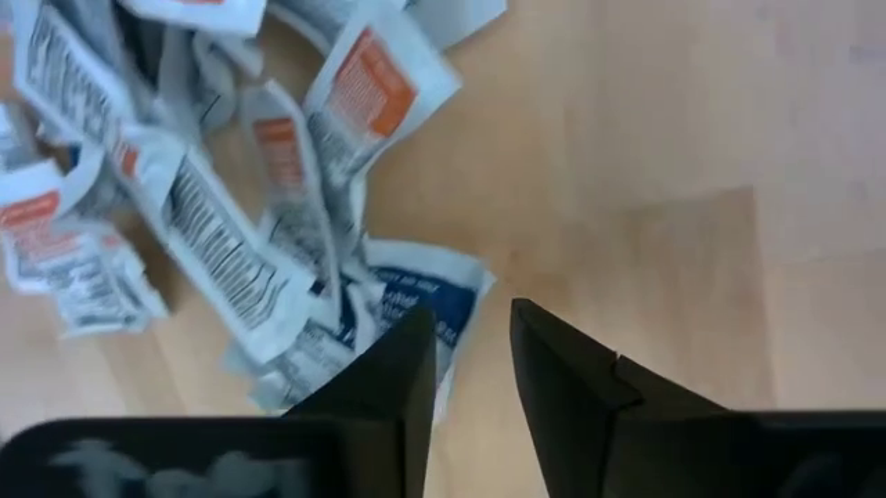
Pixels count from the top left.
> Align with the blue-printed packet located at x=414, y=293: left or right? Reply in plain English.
Measured against the claw, the blue-printed packet located at x=414, y=293 lies left.
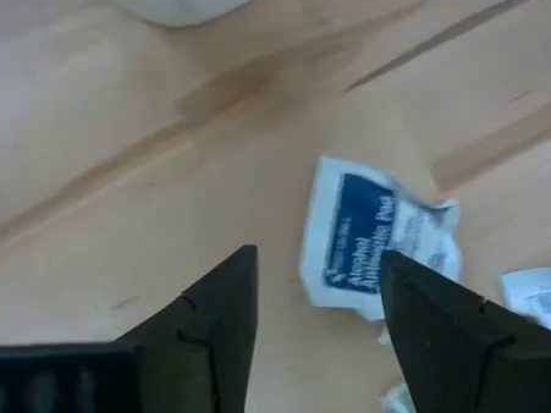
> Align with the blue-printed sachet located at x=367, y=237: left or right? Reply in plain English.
Measured against the claw, the blue-printed sachet located at x=367, y=237 lies right.
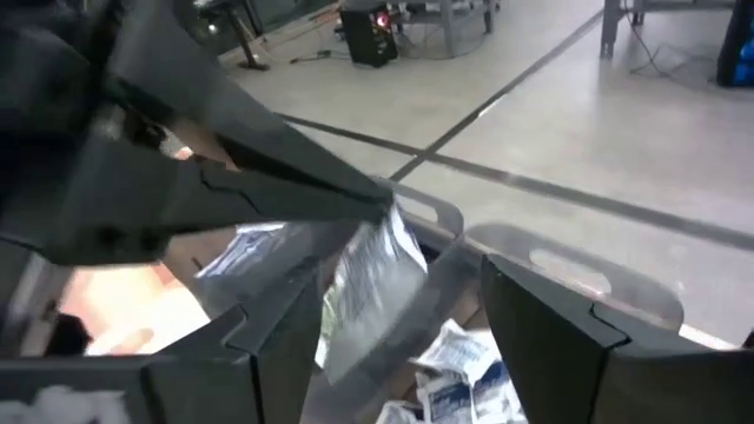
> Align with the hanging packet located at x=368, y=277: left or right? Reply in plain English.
Measured against the claw, the hanging packet located at x=368, y=277 lies left.
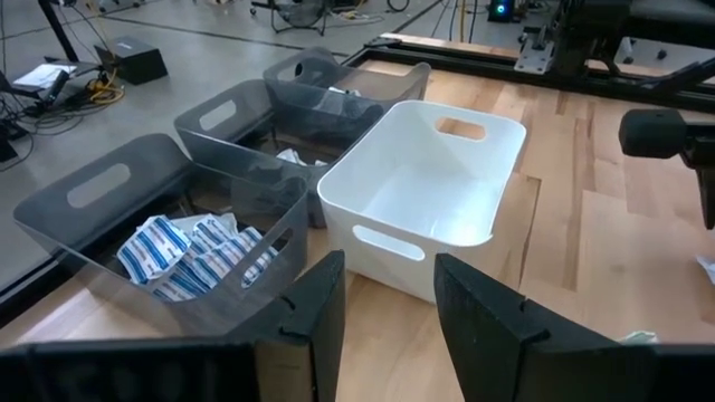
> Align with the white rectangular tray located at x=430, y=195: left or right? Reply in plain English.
Measured against the claw, the white rectangular tray located at x=430, y=195 lies right.
